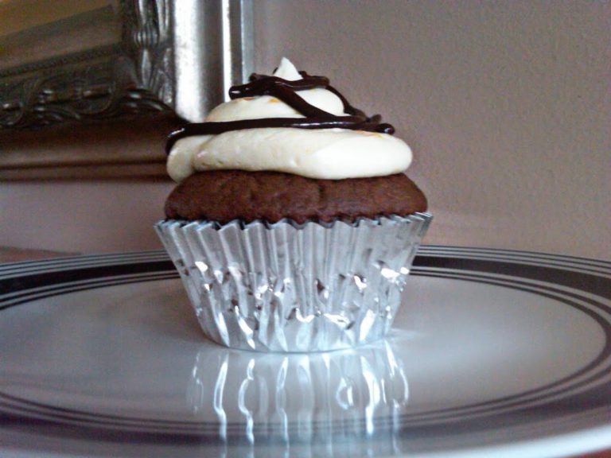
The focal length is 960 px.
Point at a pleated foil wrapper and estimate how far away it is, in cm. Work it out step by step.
Position in the image: (293, 277)
Opposite edges: (184, 280), (408, 273)
Size in pixels = √((408 - 184)² + (280 - 273)²) = 224 px
Real size ≈ 5.8 cm
Depth = focal length · real size / size in pixels = 960 · 5.8 / 224 = 24.9 cm
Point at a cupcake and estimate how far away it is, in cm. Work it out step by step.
Position in the image: (291, 216)
Opposite edges: (262, 75), (320, 350)
Size in pixels = √((320 - 262)² + (350 - 75)²) = 281 px
Real size ≈ 7.2 cm
Depth = focal length · real size / size in pixels = 960 · 7.2 / 281 = 24.6 cm
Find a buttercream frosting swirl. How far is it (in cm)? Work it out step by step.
Position in the image: (287, 132)
Opposite edges: (170, 134), (409, 149)
Size in pixels = √((409 - 170)² + (149 - 134)²) = 239 px
Real size ≈ 6.2 cm
Depth = focal length · real size / size in pixels = 960 · 6.2 / 239 = 24.9 cm
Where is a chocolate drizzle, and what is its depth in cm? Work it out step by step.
Position in the image: (293, 102)
Opposite edges: (170, 133), (391, 126)
Size in pixels = √((391 - 170)² + (133 - 126)²) = 221 px
Real size ≈ 5.9 cm
Depth = focal length · real size / size in pixels = 960 · 5.9 / 221 = 25.6 cm
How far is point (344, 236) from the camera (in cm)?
23.7
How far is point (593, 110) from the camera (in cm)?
30.9
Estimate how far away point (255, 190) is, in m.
0.24
